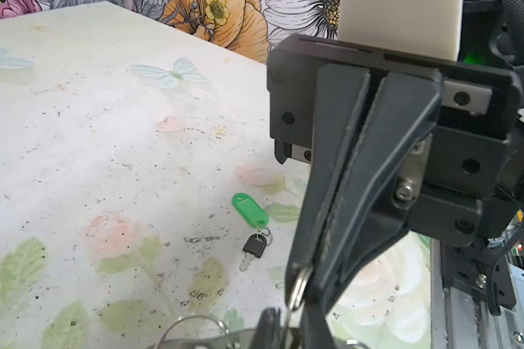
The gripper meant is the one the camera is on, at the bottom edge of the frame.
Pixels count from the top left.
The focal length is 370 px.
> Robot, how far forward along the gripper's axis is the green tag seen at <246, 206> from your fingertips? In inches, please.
9.6 inches
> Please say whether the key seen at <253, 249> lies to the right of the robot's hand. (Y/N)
N
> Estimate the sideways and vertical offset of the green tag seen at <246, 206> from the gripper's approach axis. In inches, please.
left: 2.0 inches / down: 6.3 inches
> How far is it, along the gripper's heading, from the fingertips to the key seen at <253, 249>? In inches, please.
7.5 inches
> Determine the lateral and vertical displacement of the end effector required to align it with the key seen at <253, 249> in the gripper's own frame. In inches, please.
left: 1.5 inches / down: 6.5 inches
